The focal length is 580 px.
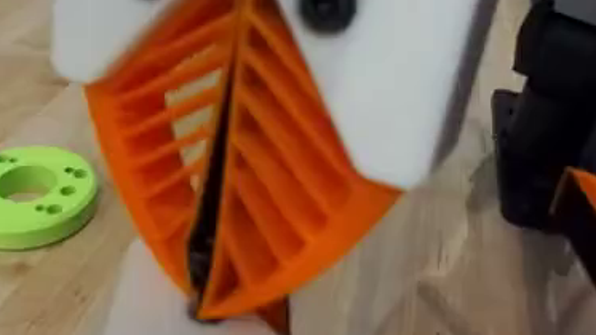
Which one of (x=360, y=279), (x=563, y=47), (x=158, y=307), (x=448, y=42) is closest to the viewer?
(x=448, y=42)

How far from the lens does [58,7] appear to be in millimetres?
144

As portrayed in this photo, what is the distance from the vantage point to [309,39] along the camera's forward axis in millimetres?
117

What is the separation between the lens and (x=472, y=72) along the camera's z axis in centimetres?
11.7

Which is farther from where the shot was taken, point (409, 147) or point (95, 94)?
point (95, 94)

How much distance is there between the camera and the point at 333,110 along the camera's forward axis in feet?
0.39

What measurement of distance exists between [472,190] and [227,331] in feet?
1.15

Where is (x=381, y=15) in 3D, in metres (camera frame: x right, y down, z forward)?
(0.016, -0.029, 0.109)

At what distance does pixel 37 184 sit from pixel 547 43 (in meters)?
0.37

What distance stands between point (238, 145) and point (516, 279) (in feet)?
1.02

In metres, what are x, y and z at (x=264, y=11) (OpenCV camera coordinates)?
(-0.007, -0.035, 0.129)

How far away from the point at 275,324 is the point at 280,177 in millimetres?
34

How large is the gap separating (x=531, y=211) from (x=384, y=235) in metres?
0.12

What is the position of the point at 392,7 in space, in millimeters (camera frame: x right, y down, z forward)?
(17, -30, 108)

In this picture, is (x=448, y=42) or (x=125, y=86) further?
(x=125, y=86)

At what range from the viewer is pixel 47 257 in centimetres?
35.6

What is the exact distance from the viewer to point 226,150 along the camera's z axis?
14.9 cm

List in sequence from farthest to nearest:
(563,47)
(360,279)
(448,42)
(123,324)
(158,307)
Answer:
(563,47) > (360,279) > (158,307) > (123,324) > (448,42)

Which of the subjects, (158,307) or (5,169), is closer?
(158,307)

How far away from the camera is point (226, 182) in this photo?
141 mm

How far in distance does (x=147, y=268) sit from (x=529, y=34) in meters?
0.36

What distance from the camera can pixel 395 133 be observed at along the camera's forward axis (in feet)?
0.37

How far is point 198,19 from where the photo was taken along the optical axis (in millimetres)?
139
